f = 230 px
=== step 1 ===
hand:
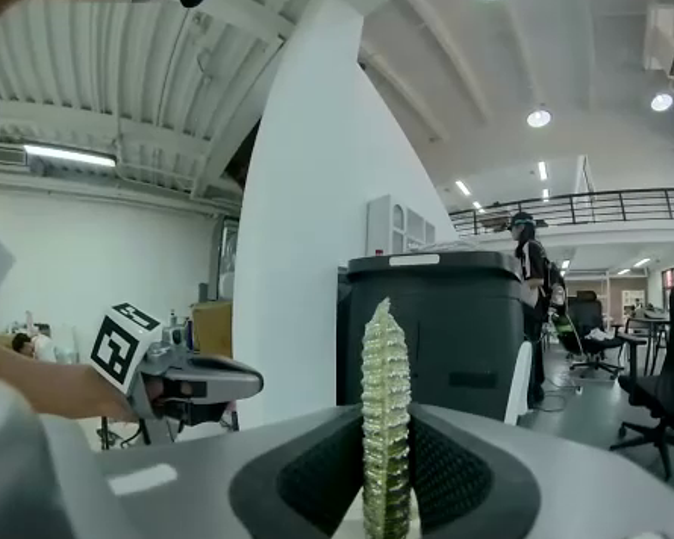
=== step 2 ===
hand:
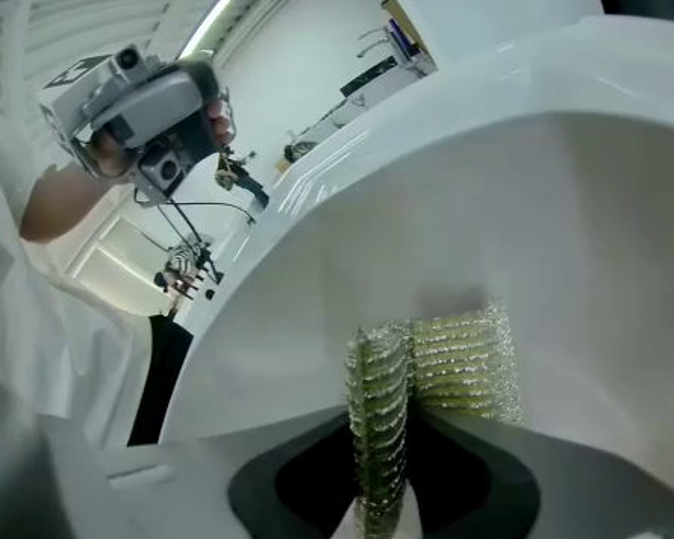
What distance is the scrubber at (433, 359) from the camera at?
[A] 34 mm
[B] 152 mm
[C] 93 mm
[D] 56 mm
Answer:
[C]
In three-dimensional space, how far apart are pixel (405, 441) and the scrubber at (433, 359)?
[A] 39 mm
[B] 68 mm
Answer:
[A]
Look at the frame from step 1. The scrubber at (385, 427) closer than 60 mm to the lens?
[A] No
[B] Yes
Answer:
[A]
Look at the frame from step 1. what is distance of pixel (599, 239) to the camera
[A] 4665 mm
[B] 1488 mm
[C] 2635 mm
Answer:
[C]
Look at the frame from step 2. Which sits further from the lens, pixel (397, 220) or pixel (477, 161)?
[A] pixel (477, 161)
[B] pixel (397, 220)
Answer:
[B]
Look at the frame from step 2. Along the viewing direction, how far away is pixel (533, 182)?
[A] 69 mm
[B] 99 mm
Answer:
[A]
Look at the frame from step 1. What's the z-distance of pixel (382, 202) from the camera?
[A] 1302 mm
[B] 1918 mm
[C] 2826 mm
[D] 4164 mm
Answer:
[B]
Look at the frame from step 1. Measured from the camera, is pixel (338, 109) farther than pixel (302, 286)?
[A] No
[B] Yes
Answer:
[B]
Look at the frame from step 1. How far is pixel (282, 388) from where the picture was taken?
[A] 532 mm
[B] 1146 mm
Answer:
[A]
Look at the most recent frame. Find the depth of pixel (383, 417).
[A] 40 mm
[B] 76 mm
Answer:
[B]
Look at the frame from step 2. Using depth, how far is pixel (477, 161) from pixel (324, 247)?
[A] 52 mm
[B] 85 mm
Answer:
[B]
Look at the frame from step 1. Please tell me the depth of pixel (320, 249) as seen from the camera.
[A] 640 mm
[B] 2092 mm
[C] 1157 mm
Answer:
[A]
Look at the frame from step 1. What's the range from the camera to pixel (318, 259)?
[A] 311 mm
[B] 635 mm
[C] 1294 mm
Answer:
[B]
